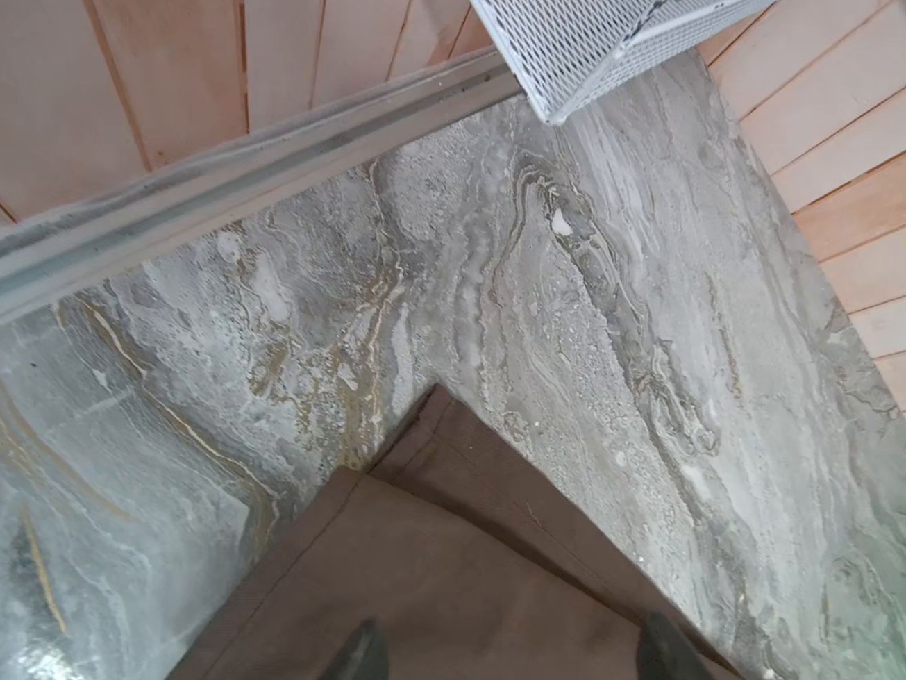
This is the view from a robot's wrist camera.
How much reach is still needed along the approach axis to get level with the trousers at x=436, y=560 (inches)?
Roughly 5.7in.
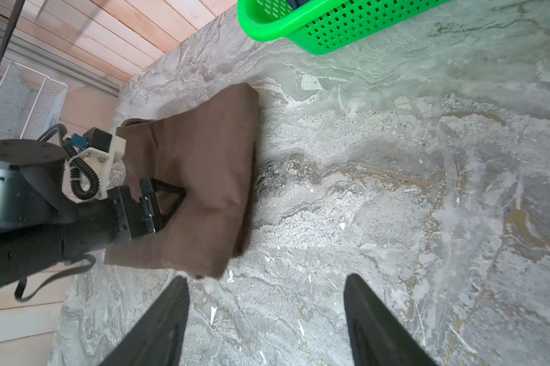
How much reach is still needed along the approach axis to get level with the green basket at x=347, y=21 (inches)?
Roughly 7.7in.
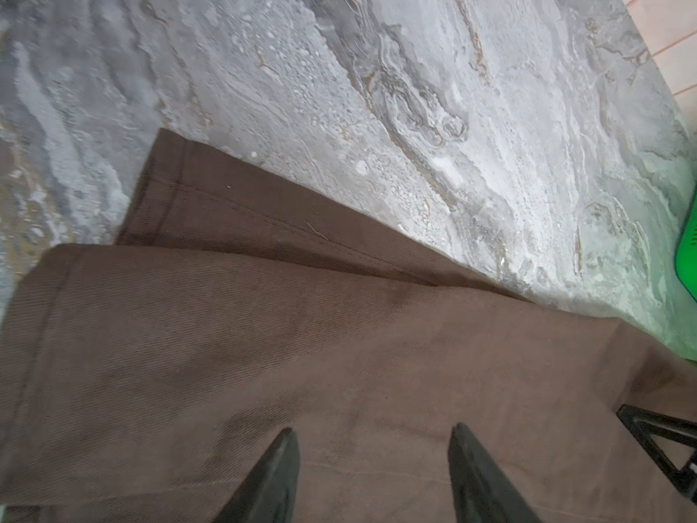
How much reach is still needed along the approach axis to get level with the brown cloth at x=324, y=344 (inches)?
Roughly 3.7in.
